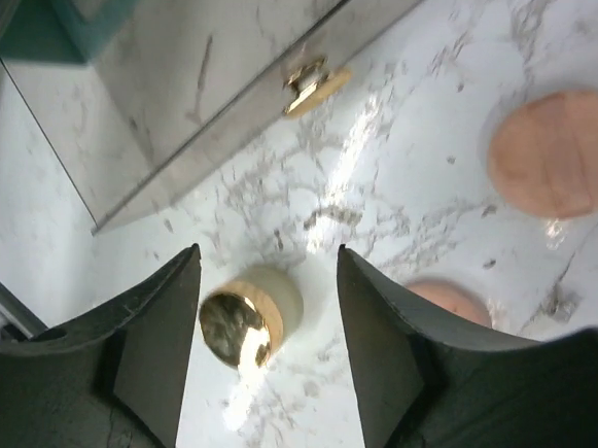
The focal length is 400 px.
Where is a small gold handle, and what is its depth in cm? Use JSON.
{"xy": [312, 82], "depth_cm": 19.7}
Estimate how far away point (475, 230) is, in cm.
21.5
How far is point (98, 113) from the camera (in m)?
0.339
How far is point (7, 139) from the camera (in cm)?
41.6
